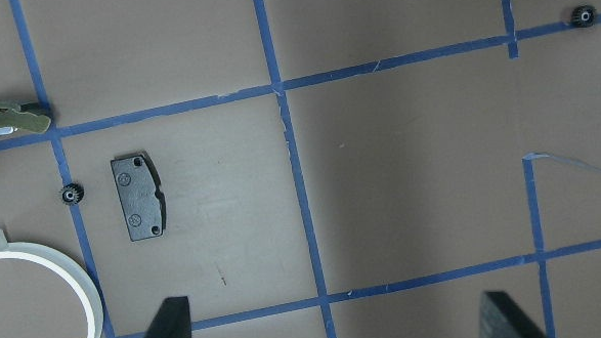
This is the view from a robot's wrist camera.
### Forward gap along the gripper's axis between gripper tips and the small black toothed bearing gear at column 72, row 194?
33.1 cm

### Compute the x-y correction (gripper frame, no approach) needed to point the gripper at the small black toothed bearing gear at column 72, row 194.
left 24.7 cm / down 4.3 cm

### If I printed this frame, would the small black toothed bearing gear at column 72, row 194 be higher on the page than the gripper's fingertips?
yes

